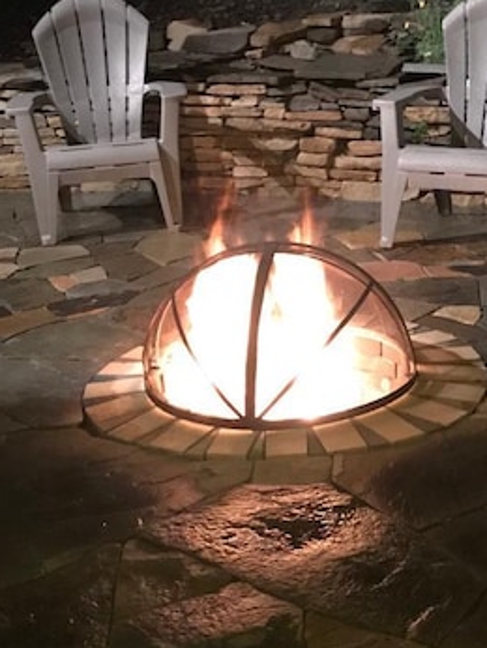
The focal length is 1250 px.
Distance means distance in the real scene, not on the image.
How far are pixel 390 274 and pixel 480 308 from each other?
526mm

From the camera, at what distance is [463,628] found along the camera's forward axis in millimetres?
2596

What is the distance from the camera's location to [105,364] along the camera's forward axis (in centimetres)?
406

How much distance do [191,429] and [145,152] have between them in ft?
6.83

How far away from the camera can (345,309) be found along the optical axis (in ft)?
12.4

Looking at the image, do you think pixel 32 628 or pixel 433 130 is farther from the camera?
pixel 433 130

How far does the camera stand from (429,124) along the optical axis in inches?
227

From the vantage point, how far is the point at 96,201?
6075 mm

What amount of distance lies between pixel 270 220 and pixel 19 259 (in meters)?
1.14

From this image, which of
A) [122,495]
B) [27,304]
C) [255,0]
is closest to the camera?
[122,495]

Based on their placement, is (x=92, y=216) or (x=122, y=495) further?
(x=92, y=216)

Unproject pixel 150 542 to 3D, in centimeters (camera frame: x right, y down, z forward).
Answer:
(-22, 52, 299)

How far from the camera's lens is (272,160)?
240 inches

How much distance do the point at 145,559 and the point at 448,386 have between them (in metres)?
1.25

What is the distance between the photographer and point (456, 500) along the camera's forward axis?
3102 millimetres

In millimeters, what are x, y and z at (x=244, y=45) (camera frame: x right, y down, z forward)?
(5, -1383, 6230)

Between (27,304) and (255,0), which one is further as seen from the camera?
(255,0)

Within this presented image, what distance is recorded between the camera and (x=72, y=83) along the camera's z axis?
18.9 ft

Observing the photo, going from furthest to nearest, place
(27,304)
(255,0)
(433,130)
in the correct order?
(255,0)
(433,130)
(27,304)

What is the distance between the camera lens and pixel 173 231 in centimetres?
554

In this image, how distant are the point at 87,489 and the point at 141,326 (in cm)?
123

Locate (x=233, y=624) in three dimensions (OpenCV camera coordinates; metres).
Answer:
(-0.02, 0.63, 2.65)

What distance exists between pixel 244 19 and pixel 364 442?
4.34 meters
